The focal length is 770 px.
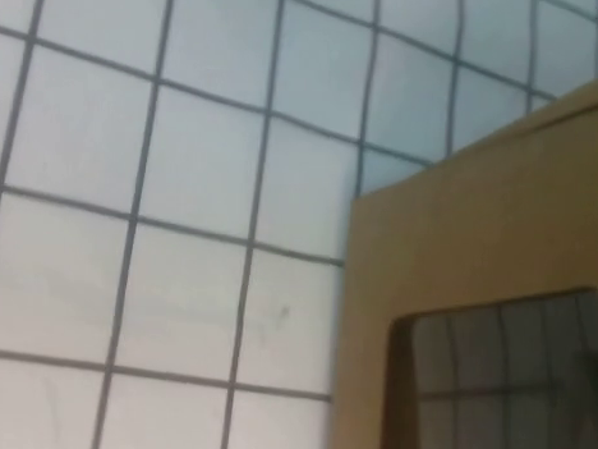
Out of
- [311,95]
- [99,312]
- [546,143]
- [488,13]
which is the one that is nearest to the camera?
[546,143]

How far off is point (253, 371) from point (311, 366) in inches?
0.96

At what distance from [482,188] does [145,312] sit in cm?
12.1

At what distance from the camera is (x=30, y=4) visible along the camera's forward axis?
276mm

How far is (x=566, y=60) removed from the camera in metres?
0.403

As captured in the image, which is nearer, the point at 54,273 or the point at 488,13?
the point at 54,273

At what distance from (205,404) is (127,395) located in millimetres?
28

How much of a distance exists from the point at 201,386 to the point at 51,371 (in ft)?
0.167

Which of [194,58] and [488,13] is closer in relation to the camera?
[194,58]

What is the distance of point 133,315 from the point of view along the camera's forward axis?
265mm

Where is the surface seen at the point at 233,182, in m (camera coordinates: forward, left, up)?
(0.295, 0.025, 0.016)

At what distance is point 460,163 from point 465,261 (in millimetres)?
35

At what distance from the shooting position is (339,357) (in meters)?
0.292

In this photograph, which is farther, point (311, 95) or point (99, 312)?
point (311, 95)

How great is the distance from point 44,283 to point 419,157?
17.0 centimetres

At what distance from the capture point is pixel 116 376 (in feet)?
0.845

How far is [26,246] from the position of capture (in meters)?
0.255

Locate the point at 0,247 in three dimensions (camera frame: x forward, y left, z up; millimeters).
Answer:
(251, 95, -8)

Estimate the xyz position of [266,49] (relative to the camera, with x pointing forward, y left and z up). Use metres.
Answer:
(0.316, 0.013, 0.070)

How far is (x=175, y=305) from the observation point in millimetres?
273

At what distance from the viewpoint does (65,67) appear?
27.6cm

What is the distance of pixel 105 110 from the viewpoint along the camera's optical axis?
0.915 feet

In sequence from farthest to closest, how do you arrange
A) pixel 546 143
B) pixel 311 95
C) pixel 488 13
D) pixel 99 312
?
pixel 488 13, pixel 311 95, pixel 99 312, pixel 546 143
